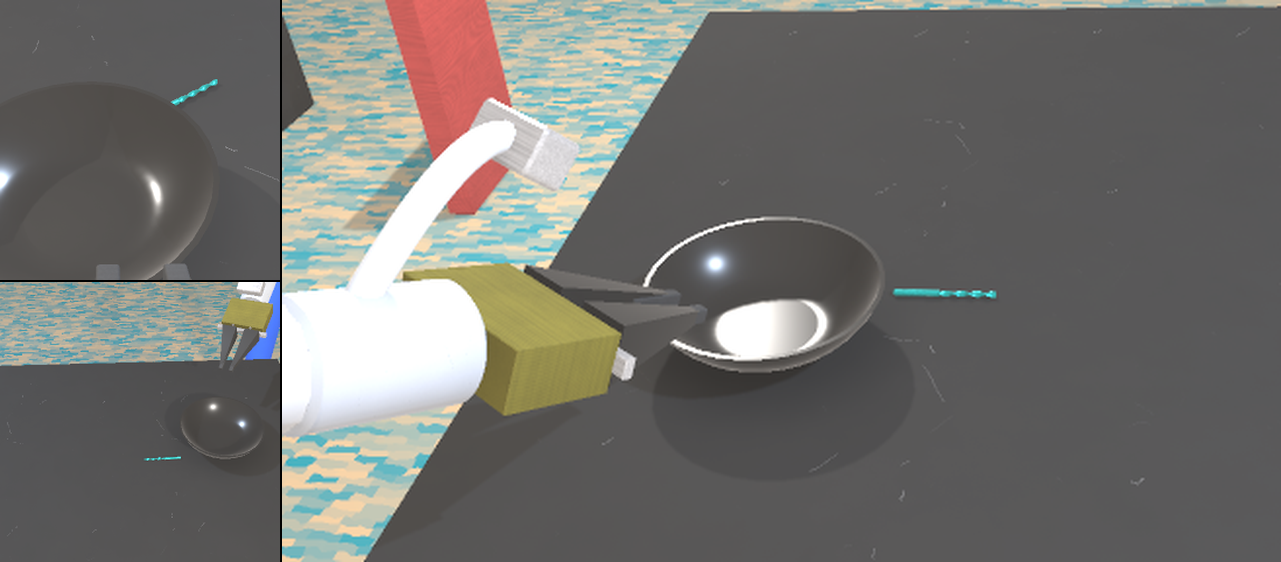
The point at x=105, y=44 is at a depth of 38 cm.
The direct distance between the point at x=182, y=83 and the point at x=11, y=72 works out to 14 cm.
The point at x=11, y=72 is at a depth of 36 cm.
